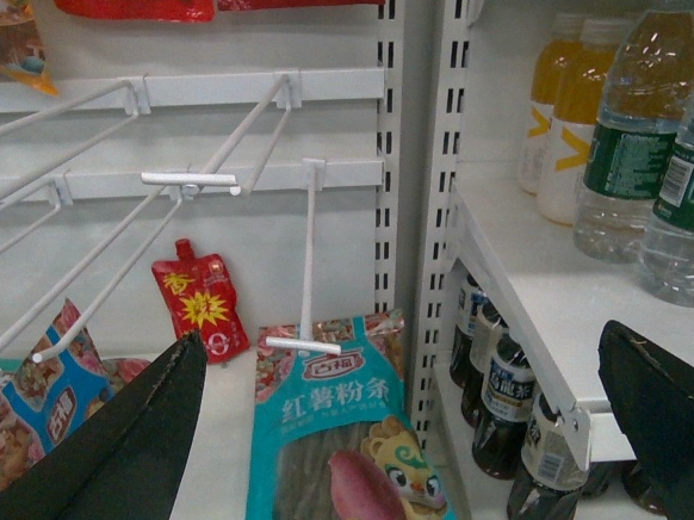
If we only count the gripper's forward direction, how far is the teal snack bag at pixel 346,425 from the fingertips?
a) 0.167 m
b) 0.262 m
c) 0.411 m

b

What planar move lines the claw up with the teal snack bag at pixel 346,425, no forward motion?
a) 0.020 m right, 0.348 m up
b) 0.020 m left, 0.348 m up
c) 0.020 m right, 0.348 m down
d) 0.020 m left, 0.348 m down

d

